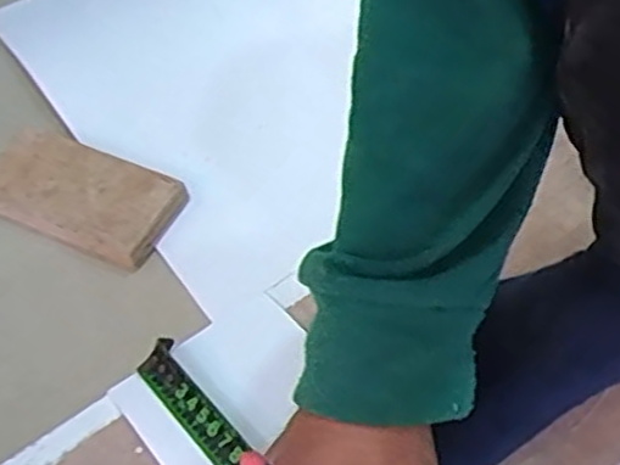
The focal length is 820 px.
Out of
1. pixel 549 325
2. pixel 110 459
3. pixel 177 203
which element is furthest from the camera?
pixel 177 203

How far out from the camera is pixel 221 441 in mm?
426

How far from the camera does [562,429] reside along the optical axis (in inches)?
16.19

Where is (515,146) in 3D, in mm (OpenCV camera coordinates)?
(77, -32, 305)

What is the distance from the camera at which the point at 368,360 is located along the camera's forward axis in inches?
12.02

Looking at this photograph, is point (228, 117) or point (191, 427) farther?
point (228, 117)

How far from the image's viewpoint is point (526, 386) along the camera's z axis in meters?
0.377

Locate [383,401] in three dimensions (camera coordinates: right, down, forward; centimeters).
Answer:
(2.7, 6.3, 30.7)

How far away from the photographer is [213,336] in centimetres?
47.2

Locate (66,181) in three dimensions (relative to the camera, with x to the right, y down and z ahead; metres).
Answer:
(-0.161, -0.034, 0.552)

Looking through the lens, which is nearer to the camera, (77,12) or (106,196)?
(106,196)

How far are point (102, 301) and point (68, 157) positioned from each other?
0.368 feet

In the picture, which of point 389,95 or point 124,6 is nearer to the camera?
point 389,95

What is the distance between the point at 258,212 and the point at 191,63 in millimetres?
149

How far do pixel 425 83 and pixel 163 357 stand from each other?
0.228 m

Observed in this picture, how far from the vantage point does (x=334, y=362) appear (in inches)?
12.20

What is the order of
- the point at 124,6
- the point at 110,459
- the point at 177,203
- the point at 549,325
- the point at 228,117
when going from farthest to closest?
the point at 124,6, the point at 228,117, the point at 177,203, the point at 110,459, the point at 549,325

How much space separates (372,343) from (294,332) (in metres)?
0.170

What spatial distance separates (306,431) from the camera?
12.56 inches

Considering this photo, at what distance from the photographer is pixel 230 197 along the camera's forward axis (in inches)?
21.90

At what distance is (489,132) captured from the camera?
11.88 inches

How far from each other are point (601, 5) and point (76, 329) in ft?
1.234

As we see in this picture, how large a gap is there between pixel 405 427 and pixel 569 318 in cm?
11.7
